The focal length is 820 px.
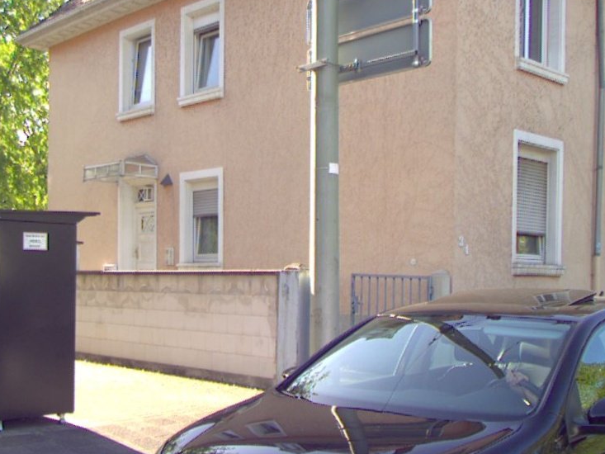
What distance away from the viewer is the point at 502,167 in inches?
535

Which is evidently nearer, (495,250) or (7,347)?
(7,347)

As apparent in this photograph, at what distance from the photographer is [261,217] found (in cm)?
1522

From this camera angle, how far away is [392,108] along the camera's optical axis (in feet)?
44.2

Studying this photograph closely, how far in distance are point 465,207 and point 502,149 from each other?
1399 millimetres

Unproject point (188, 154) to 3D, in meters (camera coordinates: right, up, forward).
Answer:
(-2.34, 1.42, 16.73)

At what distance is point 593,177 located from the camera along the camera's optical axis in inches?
630

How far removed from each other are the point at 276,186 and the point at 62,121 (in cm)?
769

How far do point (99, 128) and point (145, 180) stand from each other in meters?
1.96

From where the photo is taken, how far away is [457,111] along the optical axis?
12.7 m

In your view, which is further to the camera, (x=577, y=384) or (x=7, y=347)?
(x=7, y=347)

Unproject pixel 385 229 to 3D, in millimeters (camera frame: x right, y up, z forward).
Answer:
(1284, -44, 13459)

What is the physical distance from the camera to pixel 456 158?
12.7 metres

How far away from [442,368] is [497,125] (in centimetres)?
869

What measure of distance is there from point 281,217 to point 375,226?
2.05m

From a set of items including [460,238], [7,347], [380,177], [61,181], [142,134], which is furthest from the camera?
[61,181]

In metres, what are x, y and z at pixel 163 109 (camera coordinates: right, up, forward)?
(-2.97, 2.41, 17.33)

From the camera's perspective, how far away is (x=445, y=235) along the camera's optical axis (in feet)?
41.7

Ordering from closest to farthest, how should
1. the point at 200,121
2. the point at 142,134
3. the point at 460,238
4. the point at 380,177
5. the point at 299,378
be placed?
the point at 299,378 < the point at 460,238 < the point at 380,177 < the point at 200,121 < the point at 142,134

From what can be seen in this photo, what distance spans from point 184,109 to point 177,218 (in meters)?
2.16

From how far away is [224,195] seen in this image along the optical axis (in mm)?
15913

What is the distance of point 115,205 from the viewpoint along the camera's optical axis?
18.4 m

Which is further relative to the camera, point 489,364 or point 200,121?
point 200,121
